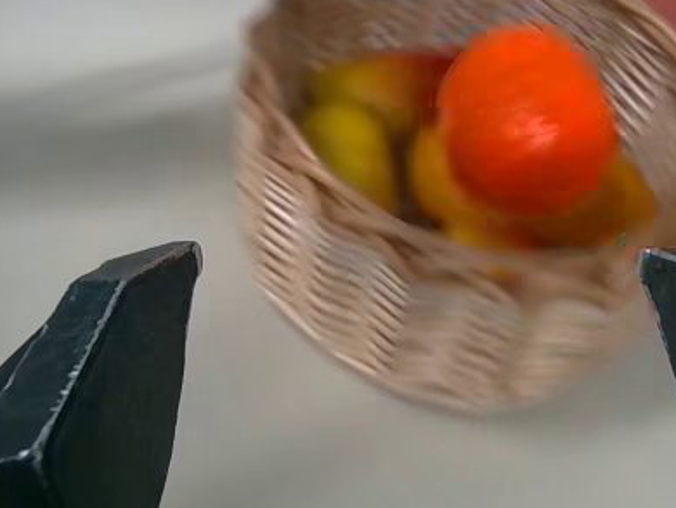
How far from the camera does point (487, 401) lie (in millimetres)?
276

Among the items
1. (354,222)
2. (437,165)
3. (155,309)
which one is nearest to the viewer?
(155,309)

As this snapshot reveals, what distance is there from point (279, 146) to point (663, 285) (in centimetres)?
15.2

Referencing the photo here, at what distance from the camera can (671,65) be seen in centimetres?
28.9

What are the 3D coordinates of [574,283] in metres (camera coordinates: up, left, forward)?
(-0.009, -0.071, 0.205)

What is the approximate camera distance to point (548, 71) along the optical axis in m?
0.237

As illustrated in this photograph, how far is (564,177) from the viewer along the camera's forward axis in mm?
242

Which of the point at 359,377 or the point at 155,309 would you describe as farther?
the point at 359,377

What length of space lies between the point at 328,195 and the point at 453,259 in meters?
0.045

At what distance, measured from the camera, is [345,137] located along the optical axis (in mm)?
291

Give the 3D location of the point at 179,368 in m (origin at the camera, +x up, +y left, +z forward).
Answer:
(-0.015, 0.021, 0.093)

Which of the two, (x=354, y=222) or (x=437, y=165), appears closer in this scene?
(x=354, y=222)

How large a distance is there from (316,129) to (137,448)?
22.5cm

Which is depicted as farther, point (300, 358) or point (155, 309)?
point (300, 358)

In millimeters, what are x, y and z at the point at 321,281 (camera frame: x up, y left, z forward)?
(-10, 6, 251)

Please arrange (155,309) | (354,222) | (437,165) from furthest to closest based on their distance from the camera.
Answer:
(437,165)
(354,222)
(155,309)

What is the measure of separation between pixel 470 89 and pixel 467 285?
0.084m

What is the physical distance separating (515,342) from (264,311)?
0.369ft

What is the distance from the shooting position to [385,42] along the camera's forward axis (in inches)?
13.62

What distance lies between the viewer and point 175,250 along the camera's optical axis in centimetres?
9.2

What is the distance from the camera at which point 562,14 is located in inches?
12.88

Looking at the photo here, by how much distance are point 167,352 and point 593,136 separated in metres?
0.197

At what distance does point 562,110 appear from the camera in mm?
234
